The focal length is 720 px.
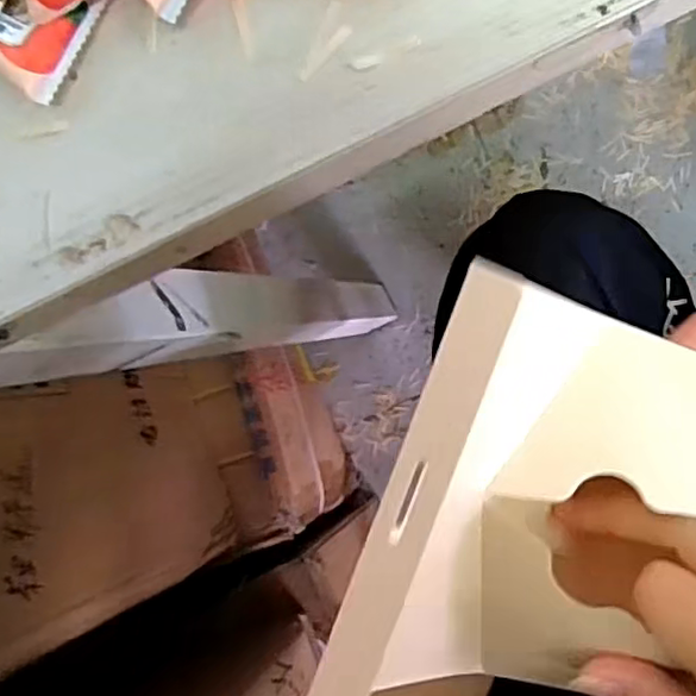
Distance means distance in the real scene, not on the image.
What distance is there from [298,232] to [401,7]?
82.6cm

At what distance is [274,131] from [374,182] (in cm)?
73.6

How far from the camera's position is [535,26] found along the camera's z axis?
0.663ft

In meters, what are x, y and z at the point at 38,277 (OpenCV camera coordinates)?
(-0.099, -0.025, 0.261)

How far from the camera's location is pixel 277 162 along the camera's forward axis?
0.23 meters

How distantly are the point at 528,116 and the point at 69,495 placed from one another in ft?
2.22

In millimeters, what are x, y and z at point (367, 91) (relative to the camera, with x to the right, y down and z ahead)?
(8, -79, 219)

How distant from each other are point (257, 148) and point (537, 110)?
0.76m

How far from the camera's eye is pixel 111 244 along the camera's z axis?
9.86 inches

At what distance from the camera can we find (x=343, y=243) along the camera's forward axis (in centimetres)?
103.3

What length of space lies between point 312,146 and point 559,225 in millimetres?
237

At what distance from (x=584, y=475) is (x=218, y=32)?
18.0 cm

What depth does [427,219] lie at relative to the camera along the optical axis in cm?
95.9

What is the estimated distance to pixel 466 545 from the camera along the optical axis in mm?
218

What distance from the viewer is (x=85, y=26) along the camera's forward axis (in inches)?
9.57

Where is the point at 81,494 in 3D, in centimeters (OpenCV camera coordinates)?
(-18.7, 10.4, 58.2)

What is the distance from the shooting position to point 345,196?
0.97 metres

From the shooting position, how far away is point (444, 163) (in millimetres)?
932
